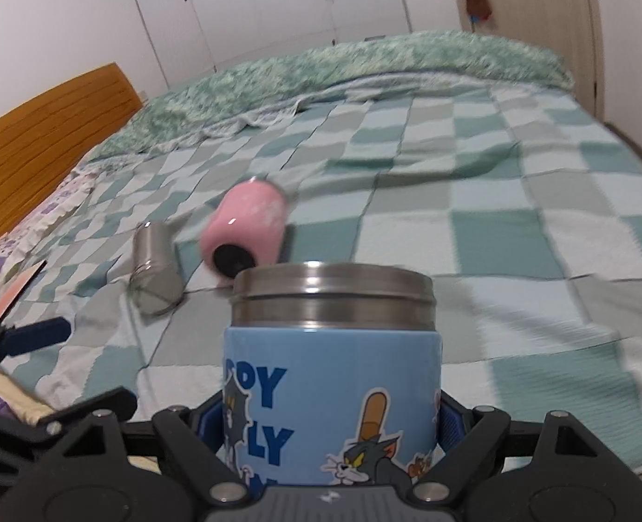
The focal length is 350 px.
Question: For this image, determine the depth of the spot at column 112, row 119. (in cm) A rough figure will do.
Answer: 163

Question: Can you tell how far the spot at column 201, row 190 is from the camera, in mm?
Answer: 620

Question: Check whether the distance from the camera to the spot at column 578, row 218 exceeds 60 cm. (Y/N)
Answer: N

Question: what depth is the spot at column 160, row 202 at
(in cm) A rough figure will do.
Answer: 67

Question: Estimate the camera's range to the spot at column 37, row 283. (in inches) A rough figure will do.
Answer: 24

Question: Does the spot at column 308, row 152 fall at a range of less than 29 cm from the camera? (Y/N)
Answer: N

